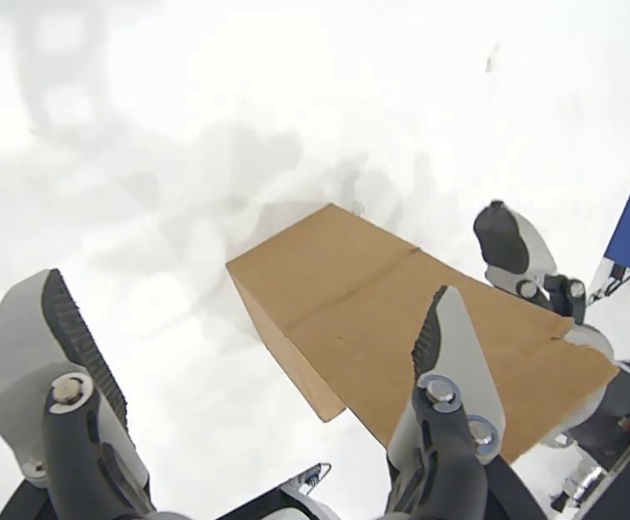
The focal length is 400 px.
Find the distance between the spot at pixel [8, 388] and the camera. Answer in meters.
0.070
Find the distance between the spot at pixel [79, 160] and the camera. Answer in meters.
0.175
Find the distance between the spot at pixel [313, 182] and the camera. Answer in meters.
0.251
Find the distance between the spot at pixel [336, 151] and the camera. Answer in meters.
0.250
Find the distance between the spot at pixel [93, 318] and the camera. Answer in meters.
0.210
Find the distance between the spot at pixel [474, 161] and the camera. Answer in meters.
0.322
